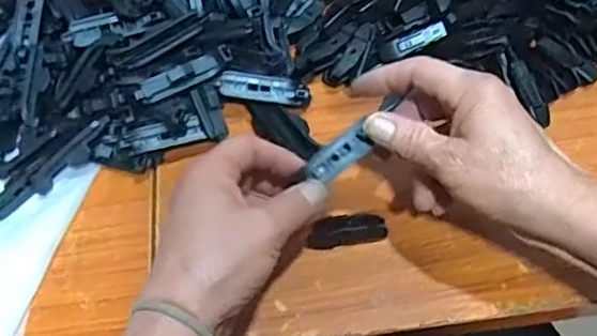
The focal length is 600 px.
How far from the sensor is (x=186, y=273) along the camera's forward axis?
29.0 cm

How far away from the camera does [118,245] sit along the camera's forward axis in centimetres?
42.5

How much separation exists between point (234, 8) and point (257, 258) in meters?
0.236

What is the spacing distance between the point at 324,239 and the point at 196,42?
17.6cm

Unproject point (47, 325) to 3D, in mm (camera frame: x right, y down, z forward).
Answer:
(-165, 104, 397)

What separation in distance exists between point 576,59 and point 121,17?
0.346m

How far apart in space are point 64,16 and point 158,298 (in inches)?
10.18

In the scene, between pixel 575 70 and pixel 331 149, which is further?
pixel 575 70

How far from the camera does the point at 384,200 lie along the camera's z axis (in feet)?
1.400

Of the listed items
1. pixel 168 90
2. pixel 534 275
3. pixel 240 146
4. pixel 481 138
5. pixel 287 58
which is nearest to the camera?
pixel 481 138

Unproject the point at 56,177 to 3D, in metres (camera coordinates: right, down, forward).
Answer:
(-0.182, 0.007, 0.452)

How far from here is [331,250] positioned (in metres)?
0.409

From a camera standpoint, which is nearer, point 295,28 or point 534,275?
point 534,275

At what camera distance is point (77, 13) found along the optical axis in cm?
44.5

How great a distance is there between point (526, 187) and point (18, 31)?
14.78 inches

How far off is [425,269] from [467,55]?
172 millimetres

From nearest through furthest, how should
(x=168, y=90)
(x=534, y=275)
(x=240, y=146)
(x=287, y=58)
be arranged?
(x=240, y=146)
(x=534, y=275)
(x=168, y=90)
(x=287, y=58)

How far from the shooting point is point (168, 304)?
0.284 metres

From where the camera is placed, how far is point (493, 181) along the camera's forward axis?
0.315 meters

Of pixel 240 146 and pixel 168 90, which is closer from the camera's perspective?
pixel 240 146

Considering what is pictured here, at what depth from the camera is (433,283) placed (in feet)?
1.293

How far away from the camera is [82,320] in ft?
1.309

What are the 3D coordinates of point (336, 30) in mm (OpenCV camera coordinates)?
(30, -110, 484)
